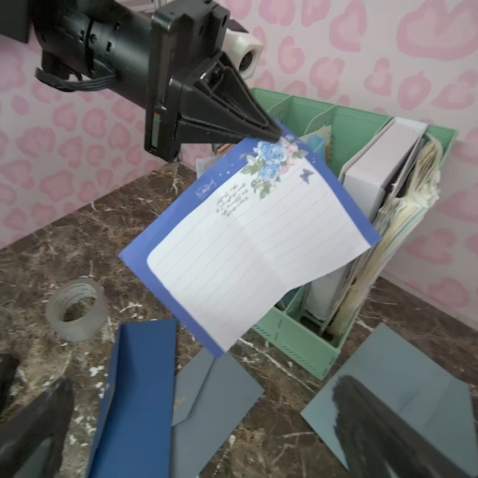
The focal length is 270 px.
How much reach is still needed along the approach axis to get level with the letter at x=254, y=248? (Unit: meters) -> ~0.138 m
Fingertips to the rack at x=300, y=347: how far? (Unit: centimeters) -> ~35.5 cm
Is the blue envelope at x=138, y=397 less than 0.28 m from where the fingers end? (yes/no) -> no
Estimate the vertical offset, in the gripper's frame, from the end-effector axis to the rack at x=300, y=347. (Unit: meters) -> 0.227 m down
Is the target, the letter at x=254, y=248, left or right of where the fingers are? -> right
